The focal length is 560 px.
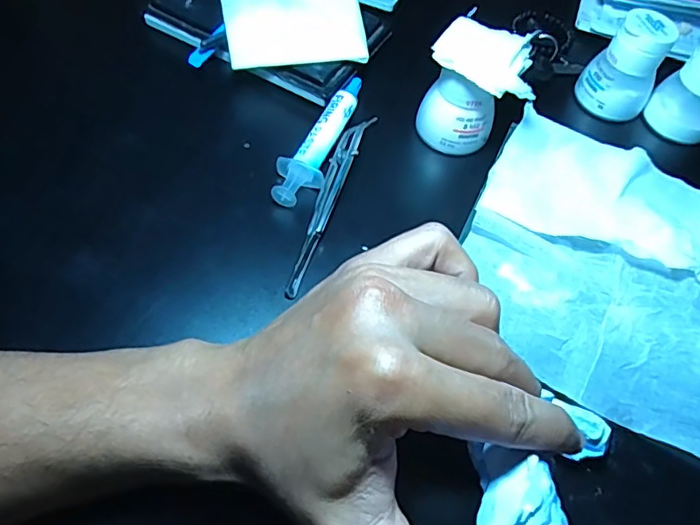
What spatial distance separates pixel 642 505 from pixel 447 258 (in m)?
0.161

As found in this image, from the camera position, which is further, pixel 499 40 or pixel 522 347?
pixel 499 40

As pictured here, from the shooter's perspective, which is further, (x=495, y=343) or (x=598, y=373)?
(x=598, y=373)

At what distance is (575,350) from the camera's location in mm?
295

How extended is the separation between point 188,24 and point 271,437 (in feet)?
1.055

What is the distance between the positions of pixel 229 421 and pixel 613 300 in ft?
0.715

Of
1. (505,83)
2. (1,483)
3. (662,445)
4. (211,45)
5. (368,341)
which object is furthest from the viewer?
(211,45)

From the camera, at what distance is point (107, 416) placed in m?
0.195

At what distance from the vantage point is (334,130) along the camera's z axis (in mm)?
355

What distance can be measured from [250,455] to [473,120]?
9.89 inches

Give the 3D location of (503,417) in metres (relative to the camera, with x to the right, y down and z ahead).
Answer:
(0.049, 0.049, 0.176)

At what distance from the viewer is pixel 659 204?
341mm

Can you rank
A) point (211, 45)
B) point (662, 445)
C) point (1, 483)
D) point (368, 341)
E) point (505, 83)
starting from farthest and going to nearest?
point (211, 45)
point (505, 83)
point (662, 445)
point (1, 483)
point (368, 341)

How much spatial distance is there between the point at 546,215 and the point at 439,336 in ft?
0.562

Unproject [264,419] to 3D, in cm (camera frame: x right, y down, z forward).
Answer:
(-2.9, 5.3, 18.7)

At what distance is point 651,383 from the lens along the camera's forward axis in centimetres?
29.1

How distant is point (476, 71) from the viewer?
0.321m

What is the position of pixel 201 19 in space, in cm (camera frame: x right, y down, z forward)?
(-10.6, -17.3, 39.8)

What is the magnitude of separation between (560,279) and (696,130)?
0.616 ft

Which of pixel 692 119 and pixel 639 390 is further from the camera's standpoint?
pixel 692 119

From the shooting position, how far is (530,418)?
181 mm

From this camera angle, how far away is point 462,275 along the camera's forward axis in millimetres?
228

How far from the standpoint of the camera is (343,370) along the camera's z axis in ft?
0.563
